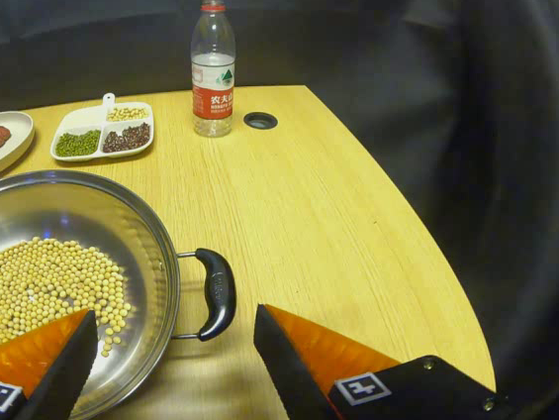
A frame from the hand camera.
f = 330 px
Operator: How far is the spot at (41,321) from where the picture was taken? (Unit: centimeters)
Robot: About 19.2 centimeters
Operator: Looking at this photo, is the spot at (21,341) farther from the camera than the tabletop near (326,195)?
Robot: No
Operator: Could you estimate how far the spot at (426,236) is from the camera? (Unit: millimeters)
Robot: About 351 millimeters
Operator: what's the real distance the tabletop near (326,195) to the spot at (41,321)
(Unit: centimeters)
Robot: About 33.0 centimeters
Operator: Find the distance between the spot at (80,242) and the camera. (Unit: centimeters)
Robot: About 25.0 centimeters
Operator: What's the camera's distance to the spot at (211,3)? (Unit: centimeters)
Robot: About 30.4 centimeters
